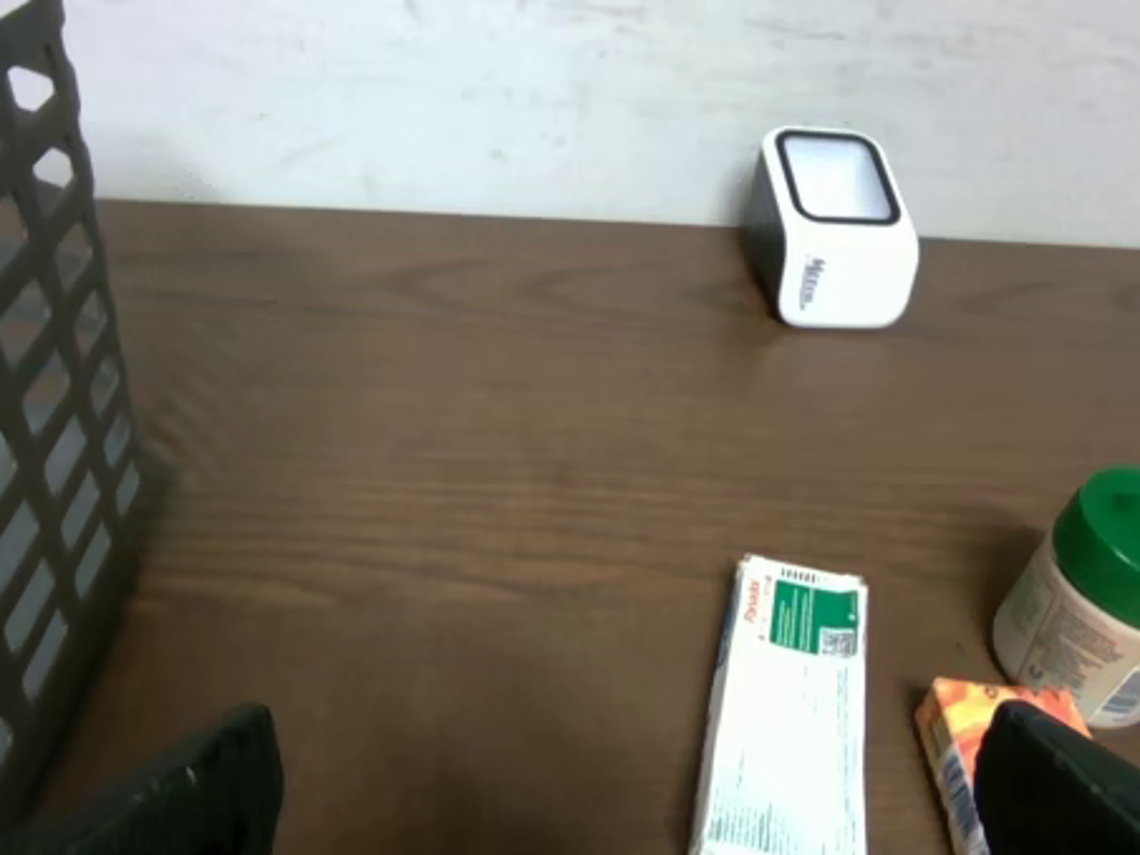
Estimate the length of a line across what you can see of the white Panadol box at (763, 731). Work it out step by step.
Real size: about 5.3 cm
Edges: (709, 724), (861, 745)
Size in the image = sqrt((861 - 709)^2 + (745 - 724)^2) = 153 px
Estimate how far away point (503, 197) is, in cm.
59.8
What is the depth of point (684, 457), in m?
0.420
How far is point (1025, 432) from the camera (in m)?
0.471
